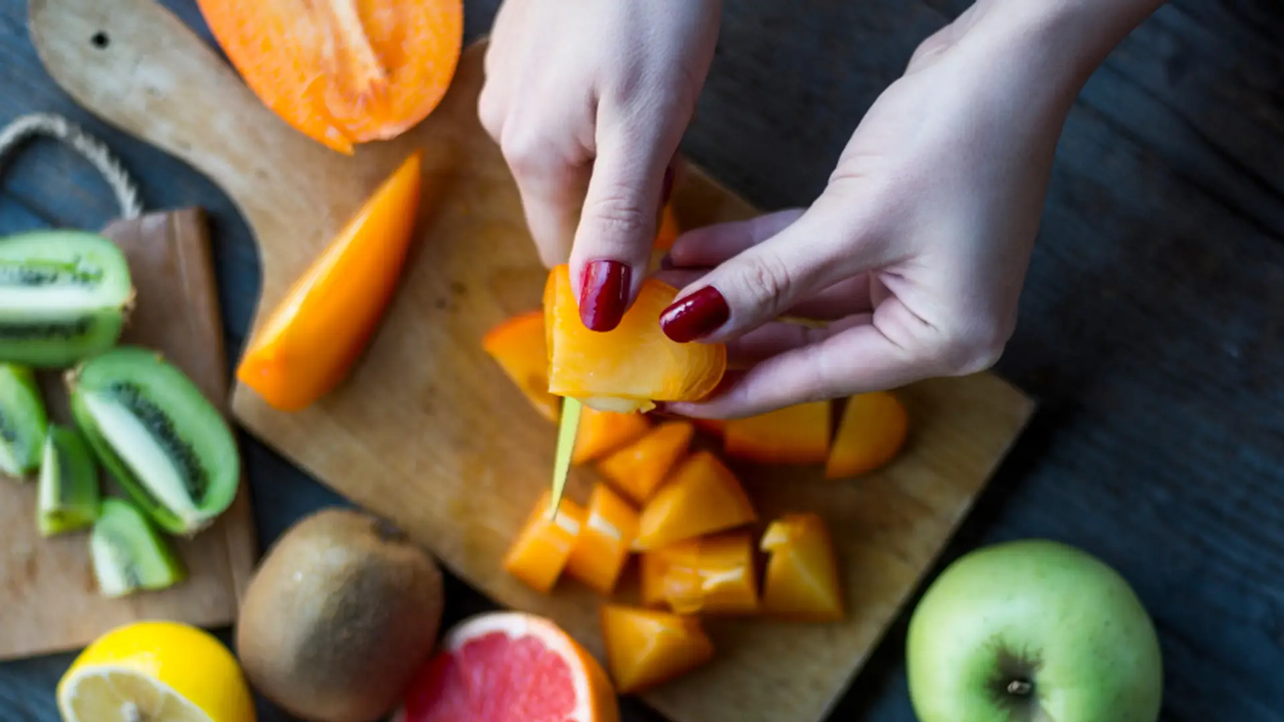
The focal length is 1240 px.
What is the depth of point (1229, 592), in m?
0.387
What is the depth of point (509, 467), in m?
0.388
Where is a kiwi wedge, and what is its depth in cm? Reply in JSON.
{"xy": [157, 436], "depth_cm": 38.6}
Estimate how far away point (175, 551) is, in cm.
39.2
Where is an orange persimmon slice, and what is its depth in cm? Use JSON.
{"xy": [337, 299], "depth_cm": 36.8}
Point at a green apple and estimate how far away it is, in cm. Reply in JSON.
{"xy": [1034, 640], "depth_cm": 34.8}
